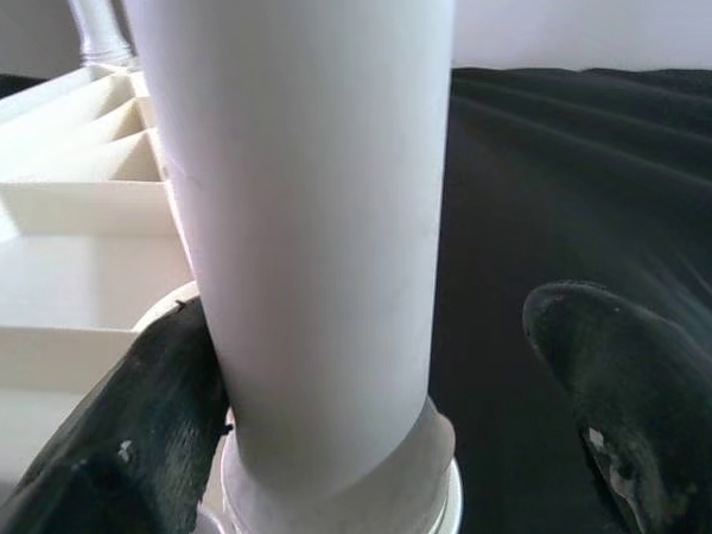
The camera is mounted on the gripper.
Point (228,183) or point (140,126): which one is nearer the camera?
=> Point (228,183)
Depth ordering question: point (380,374) in front of point (74,227) relative to the camera? Write 1 for yes and 0 for no.
=> 1
what depth is point (215,294) at
Give it in inches. No need to be exact.
=> 3 inches
So how far away from us is point (228,491) in this picture? Give it in inches. No need to be exact.
=> 4 inches
